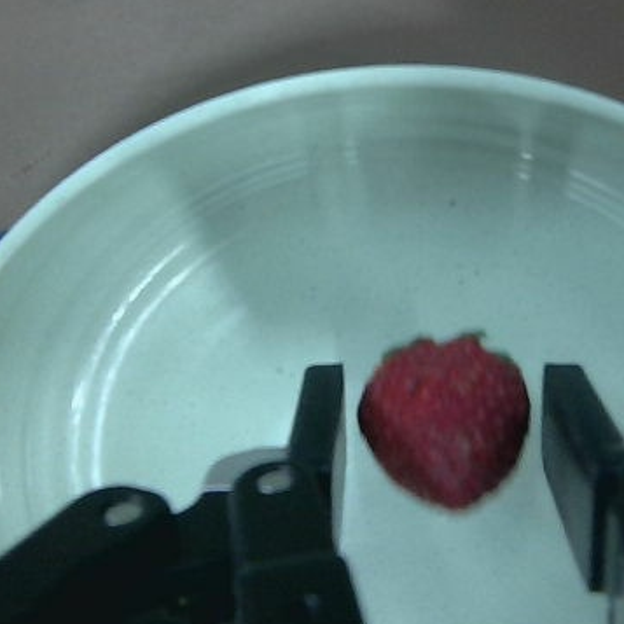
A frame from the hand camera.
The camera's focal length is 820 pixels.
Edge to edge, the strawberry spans 0.030 meters.
